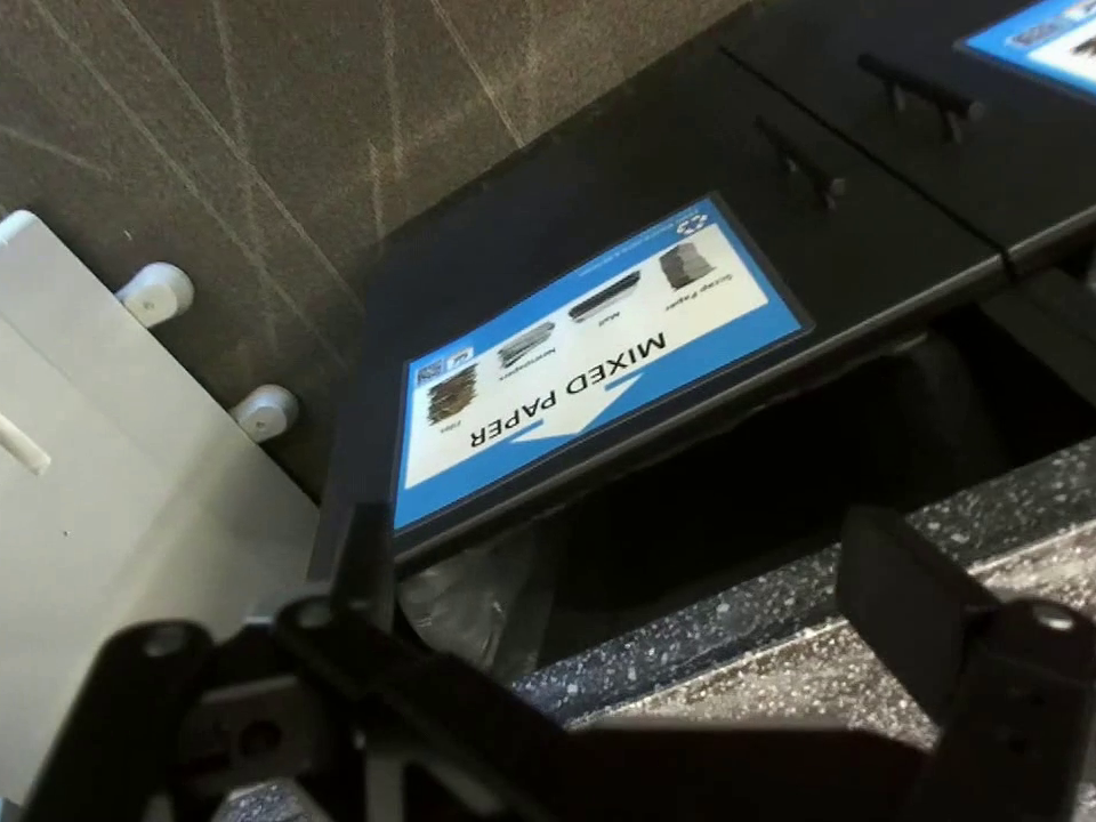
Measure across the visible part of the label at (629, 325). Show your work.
Real size: about 28.2 cm
Endpoints: (403, 438), (757, 262)
Size in the image = sqrt((757 - 403)^2 + (438 - 262)^2) = 395 px
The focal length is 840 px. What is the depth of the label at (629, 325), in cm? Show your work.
Depth = focal length * real size / size in the image = 840 * 28.2 / 395 = 60.0 cm
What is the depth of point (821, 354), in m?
0.45
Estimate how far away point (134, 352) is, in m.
1.14
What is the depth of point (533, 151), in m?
1.07
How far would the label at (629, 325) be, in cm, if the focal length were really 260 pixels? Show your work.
Depth = focal length * real size / size in the image = 260 * 28.2 / 395 = 18.6 cm
